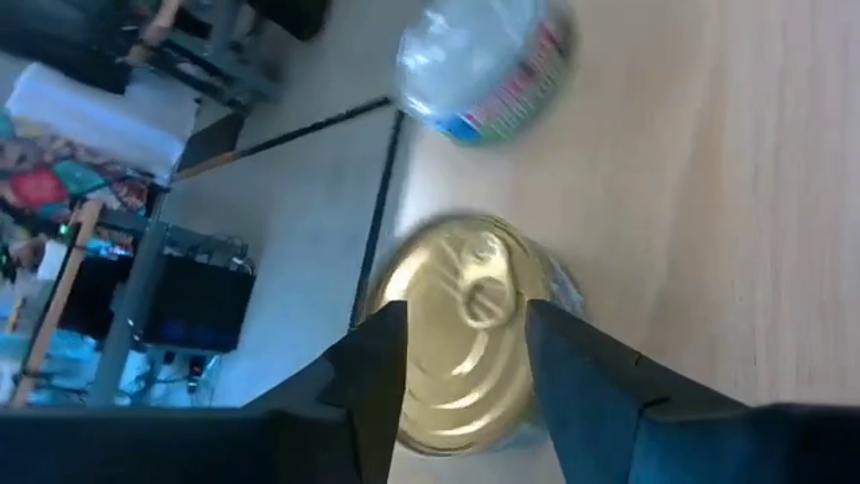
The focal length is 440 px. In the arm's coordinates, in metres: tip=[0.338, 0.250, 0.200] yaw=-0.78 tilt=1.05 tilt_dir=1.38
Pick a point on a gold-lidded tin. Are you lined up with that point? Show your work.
Gold-lidded tin: at (462, 330)
Where the gripper would land if it went straight down: (590, 359)
Offset right in the picture ≈ -0.029 m
Offset up in the picture ≈ 0.009 m
Picture right, in the arm's axes = (cos(yaw), sin(yaw)) = (cos(-0.78), sin(-0.78)) = (0.711, -0.703)
Picture up, in the arm's axes = (-sin(yaw), cos(yaw)) = (0.703, 0.711)
Move = offset right * picture right + offset up * picture up = -0.029 * (0.711, -0.703) + 0.009 * (0.703, 0.711) = (-0.014, 0.027) m
New position = tip + move = (0.338, 0.250) + (-0.014, 0.027) = (0.324, 0.277) m
Length of the move = sqrt((-0.014)^2 + 0.027^2) = 0.030 m
Lined up (within 0.02 m)? 0.030 >= 0.02, so no
